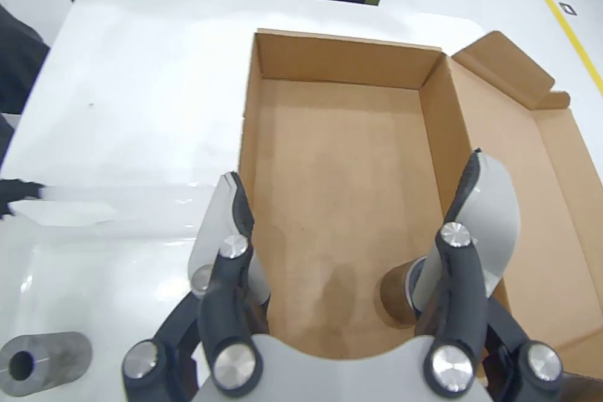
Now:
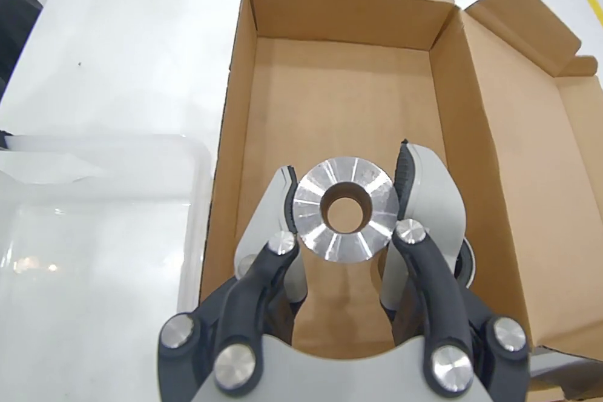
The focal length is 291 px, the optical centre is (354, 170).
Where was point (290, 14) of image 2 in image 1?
[293, 59]
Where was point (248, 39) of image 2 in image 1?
[256, 84]
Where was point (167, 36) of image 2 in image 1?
[175, 78]
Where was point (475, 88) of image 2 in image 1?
[462, 128]
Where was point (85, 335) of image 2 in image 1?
[103, 371]
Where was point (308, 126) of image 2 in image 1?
[311, 163]
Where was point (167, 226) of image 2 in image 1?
[180, 262]
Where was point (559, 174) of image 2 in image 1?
[539, 202]
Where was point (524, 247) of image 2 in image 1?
[511, 274]
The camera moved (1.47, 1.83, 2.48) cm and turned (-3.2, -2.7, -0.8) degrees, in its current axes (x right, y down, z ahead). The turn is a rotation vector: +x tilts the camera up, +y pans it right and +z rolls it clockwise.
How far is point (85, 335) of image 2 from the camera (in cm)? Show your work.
In image 1: (103, 371)
Lens distortion: too large to triangulate
Depth by eye ≈ 20.8 cm
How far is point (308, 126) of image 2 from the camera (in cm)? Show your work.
In image 1: (311, 163)
Lens distortion: small
With the camera's turn undone = (311, 163) rotated by (3.2, 2.7, 0.8) degrees = (325, 146)
Shift in y = 146 - 126 = 20 px
Pixels from centre = 146 - 170 = -24 px
Depth = (focal length × move down - pixels from centre × move ahead) / shift = (291 × 1.83 - (-24) × 2.48) / 20 = (532.53 - (-59.52)) / 20 = 592.05 / 20 = 29.6 cm
